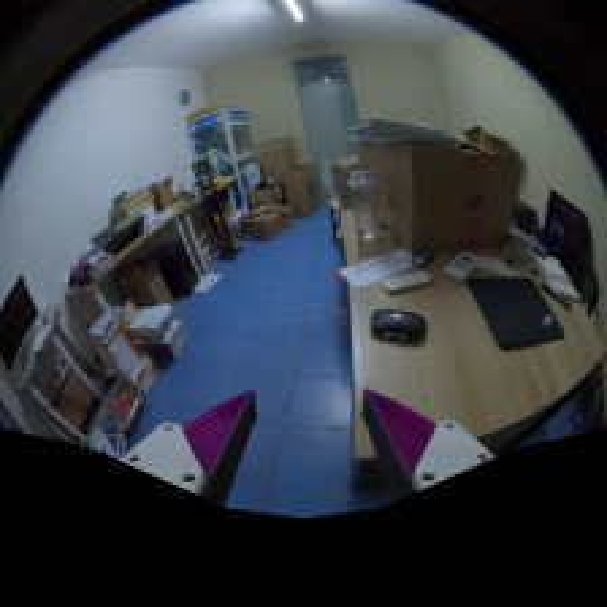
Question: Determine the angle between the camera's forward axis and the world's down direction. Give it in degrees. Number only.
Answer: 52

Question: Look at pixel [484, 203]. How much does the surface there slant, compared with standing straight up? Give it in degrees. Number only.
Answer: 1

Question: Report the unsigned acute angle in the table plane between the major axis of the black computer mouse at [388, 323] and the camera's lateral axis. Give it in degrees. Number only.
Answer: 18

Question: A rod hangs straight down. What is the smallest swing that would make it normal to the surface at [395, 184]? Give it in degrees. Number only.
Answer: 88

